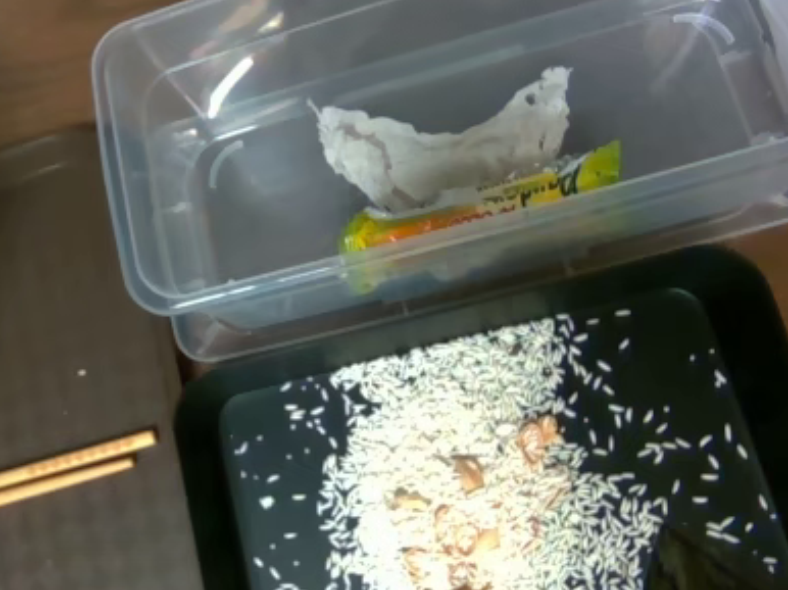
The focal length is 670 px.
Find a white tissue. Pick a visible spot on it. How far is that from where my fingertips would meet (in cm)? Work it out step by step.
Where the fingertips would meet: pixel (309, 581), depth: about 9.5 cm
White tissue: pixel (401, 164), depth: about 33.0 cm
Forward = object depth - fingertip depth = 33.0 - 9.5 = 23.5 cm
Right of the fingertips: about 4.5 cm
Down from the fingertips: about -12.1 cm
Straight-line distance = sqrt(forward^2 + right^2 + down^2) = sqrt(23.5^2 + 4.5^2 + (-12.1)^2) = 26.8 cm
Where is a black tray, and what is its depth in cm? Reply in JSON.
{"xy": [705, 280], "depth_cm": 31.1}
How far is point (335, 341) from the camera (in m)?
0.330
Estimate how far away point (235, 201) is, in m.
0.368
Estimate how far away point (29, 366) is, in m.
0.372
